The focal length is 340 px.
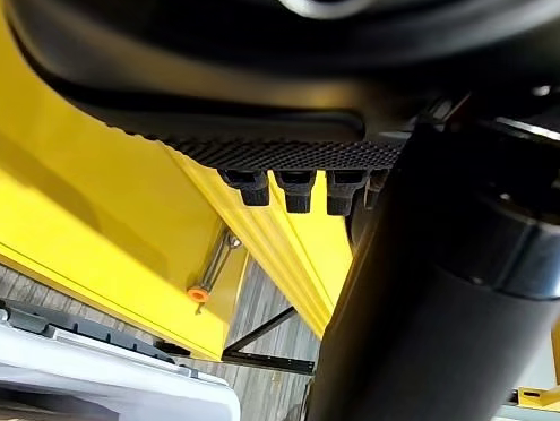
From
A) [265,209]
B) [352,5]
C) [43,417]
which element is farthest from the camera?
[43,417]

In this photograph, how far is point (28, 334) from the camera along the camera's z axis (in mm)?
198

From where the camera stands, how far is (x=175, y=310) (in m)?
0.716

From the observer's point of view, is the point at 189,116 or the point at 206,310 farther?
the point at 206,310

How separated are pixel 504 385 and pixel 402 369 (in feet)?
0.063

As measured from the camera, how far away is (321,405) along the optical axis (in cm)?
7.9

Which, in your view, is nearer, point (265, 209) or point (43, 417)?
point (265, 209)

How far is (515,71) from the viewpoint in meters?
0.046

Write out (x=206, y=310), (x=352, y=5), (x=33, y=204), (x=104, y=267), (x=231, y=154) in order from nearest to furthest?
(x=352, y=5) < (x=231, y=154) < (x=33, y=204) < (x=104, y=267) < (x=206, y=310)

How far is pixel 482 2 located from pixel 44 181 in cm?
55.1

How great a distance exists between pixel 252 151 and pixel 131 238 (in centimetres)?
58.1

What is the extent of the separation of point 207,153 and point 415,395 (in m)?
0.072

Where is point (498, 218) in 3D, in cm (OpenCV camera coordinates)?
(3.0, 0.1, 4.5)

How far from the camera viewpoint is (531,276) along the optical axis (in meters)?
0.046

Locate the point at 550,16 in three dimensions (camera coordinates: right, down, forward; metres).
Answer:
(0.031, -0.023, 0.038)

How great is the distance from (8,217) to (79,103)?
0.478 m

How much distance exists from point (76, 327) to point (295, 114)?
26.1cm

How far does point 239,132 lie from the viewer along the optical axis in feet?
0.235

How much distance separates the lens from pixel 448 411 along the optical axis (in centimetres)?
6.2

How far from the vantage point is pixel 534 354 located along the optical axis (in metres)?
0.057

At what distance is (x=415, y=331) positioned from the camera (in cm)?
5.9

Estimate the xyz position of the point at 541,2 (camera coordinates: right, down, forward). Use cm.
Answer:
(2.9, -2.3, 3.7)

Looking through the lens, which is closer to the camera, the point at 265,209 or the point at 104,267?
the point at 265,209
